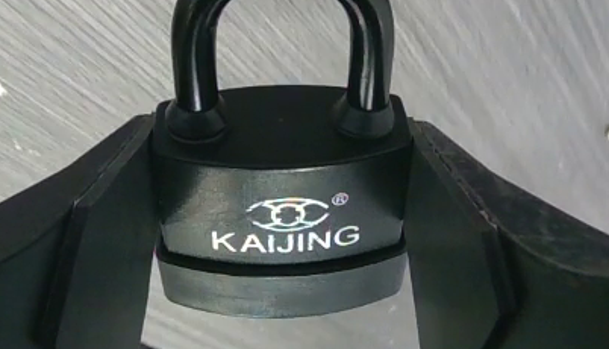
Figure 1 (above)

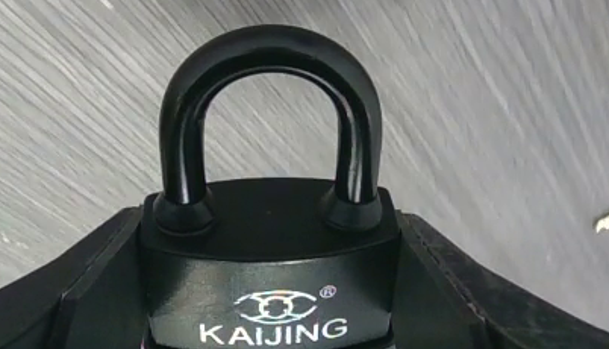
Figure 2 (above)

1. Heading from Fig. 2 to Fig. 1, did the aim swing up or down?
Down
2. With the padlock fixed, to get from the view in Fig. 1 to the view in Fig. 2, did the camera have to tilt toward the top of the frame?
Yes
